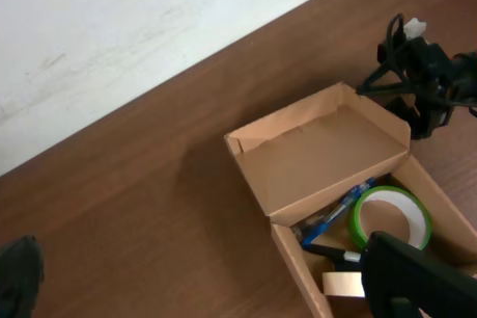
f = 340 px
The fingertips would draw level with the box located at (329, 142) after a forward move of 36.2 centimeters.
I need to move sideways to line up with the box, and the move is 18.1 centimeters right.
